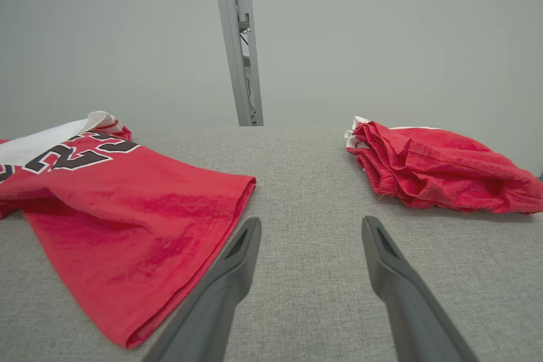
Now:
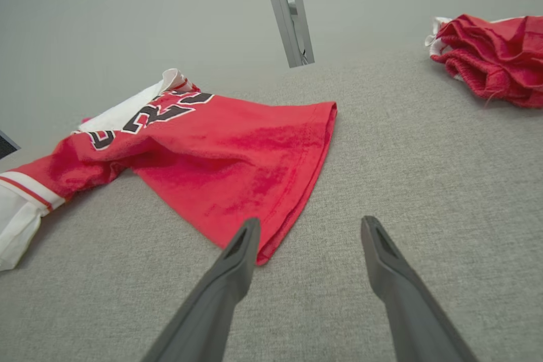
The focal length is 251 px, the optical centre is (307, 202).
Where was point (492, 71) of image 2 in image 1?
[385, 175]
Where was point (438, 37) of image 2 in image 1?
[354, 134]
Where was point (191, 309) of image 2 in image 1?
on the gripper
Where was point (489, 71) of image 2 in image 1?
[383, 174]
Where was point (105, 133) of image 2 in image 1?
[3, 167]
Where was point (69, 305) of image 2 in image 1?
out of view
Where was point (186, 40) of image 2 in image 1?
[136, 75]
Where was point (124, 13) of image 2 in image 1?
[74, 37]
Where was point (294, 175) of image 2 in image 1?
[195, 247]
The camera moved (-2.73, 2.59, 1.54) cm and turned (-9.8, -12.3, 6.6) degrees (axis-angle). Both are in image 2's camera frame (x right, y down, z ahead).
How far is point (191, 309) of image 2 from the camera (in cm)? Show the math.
Same point in image 1: it moves with the camera, so can't triangulate
Depth by eye ~ 6.5 cm
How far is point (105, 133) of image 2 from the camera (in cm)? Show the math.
Same point in image 1: (3, 167)
Lens distortion: too large to triangulate
Depth by eye ~ 24.2 cm
